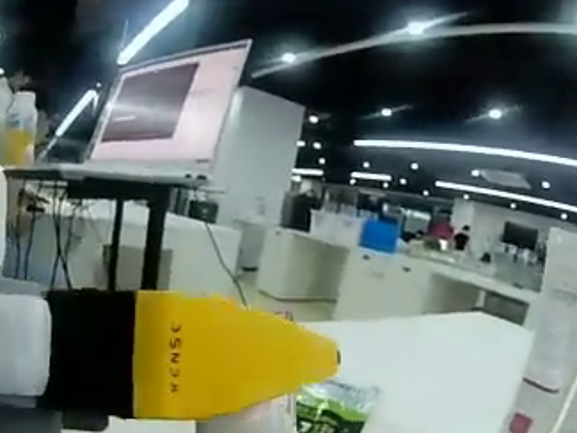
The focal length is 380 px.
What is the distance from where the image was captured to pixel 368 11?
114.67 inches

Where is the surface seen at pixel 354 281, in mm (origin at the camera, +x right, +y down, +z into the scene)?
(544, 519, 3035)

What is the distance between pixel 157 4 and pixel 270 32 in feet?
3.844

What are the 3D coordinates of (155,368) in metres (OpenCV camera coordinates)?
(-0.027, 0.030, 0.067)

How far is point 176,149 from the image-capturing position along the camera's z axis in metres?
0.586

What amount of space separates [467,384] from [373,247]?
276.8 cm

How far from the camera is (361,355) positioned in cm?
45.9

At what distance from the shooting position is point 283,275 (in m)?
3.661

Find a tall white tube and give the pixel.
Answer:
(544, 352)

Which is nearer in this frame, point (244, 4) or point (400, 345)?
point (400, 345)

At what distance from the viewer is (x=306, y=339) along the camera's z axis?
8.0cm

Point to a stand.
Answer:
(137,188)

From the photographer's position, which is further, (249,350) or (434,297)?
(434,297)

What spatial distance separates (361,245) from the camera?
316.3cm

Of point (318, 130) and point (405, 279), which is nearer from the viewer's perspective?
point (405, 279)

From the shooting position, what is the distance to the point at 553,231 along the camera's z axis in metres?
0.241

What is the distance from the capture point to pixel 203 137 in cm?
56.7

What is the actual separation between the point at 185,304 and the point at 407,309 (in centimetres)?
272.0
